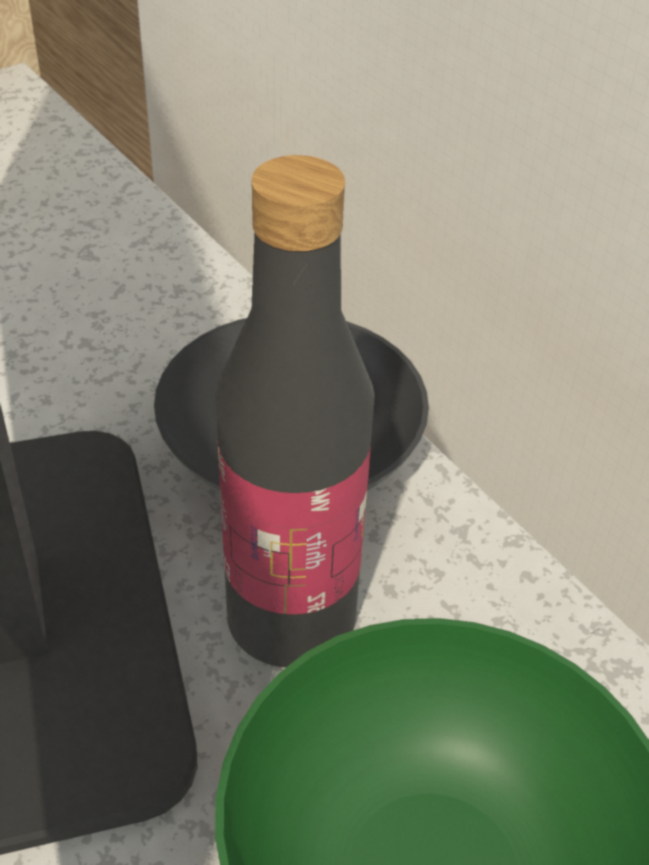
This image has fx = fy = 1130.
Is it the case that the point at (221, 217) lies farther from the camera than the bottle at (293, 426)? Yes
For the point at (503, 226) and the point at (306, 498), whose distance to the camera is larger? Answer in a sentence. The point at (503, 226) is further away.
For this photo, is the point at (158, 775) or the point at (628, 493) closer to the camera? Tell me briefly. the point at (158, 775)
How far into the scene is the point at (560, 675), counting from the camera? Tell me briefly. Maybe 44.6 centimeters.
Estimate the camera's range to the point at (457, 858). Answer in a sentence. I'd estimate 43.9 centimeters.
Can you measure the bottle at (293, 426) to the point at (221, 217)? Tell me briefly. Around 60.9 centimeters, point to point.
